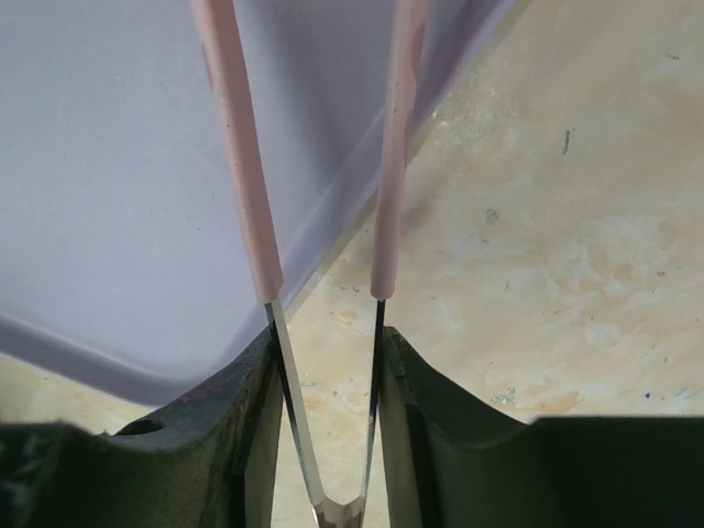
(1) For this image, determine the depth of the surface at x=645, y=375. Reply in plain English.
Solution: The camera is separated from the surface at x=645, y=375 by 0.201 meters.
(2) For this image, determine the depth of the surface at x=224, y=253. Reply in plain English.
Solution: The camera is separated from the surface at x=224, y=253 by 0.167 meters.
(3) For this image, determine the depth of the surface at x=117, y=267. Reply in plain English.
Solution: The camera is separated from the surface at x=117, y=267 by 0.172 meters.
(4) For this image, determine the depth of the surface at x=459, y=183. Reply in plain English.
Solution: The camera is separated from the surface at x=459, y=183 by 0.151 meters.
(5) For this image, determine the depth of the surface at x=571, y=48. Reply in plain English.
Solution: The camera is separated from the surface at x=571, y=48 by 0.127 meters.
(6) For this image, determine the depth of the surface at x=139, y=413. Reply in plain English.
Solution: The camera is separated from the surface at x=139, y=413 by 0.226 meters.
